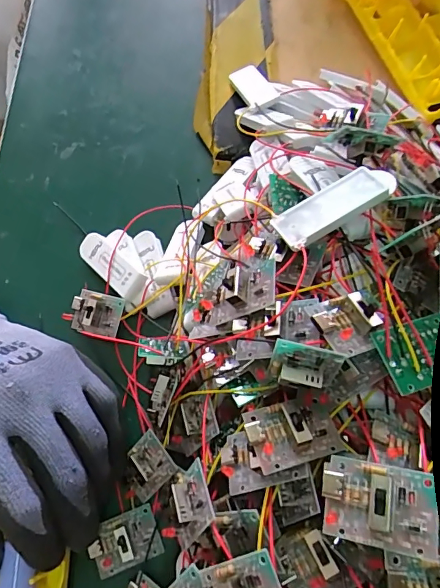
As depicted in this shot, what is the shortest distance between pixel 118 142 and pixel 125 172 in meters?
0.025

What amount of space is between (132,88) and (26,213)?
134mm

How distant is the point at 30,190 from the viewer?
317 mm

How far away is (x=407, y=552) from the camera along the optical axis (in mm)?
137

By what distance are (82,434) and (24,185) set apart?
0.660ft

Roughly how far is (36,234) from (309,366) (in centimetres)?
22.4

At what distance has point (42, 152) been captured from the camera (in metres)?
0.330

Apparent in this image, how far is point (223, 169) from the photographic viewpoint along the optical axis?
0.307 metres

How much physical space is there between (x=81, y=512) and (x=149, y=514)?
45 mm

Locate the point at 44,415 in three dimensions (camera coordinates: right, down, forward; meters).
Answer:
(-0.082, 0.057, 0.202)

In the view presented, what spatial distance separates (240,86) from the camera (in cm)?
30.6

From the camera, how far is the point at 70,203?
311mm

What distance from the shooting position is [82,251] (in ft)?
0.949

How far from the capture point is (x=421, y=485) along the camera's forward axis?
14.4 cm

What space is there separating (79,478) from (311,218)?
160mm

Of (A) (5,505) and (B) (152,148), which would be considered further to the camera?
(B) (152,148)

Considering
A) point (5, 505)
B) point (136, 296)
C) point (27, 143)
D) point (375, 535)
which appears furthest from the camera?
point (27, 143)

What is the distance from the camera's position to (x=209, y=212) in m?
0.282

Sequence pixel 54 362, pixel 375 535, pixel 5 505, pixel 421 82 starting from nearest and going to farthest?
pixel 375 535
pixel 5 505
pixel 54 362
pixel 421 82

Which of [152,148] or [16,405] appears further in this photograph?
[152,148]

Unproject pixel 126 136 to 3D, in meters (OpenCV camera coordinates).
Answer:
(-0.071, -0.120, 0.329)

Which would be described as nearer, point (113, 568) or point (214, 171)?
point (113, 568)

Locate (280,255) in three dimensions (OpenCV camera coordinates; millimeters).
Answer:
(28, -17, 196)
